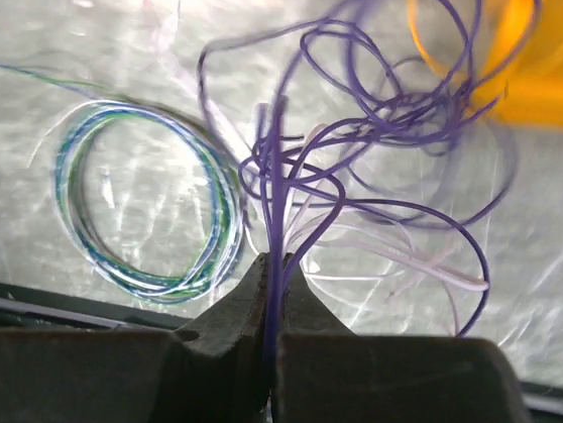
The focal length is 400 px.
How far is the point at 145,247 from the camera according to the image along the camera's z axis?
0.341m

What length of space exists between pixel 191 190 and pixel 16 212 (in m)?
0.188

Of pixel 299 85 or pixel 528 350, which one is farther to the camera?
pixel 528 350

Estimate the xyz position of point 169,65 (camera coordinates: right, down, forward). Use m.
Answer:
(-0.076, -0.099, 0.270)

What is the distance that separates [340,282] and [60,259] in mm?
267

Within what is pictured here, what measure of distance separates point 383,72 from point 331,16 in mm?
44

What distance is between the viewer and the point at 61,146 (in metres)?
0.322

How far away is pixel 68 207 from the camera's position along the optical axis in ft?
1.117

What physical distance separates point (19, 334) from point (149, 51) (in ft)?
0.894

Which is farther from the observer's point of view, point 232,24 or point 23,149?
point 23,149

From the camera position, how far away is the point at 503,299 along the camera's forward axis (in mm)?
269

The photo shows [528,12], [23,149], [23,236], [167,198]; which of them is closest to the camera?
[528,12]

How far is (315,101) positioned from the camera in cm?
25.2

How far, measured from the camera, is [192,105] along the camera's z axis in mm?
277

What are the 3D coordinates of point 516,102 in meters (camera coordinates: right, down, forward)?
(0.129, -0.060, 0.213)

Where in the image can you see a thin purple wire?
(384, 104)

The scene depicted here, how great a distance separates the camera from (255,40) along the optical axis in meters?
0.248

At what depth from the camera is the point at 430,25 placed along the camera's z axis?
21.8cm
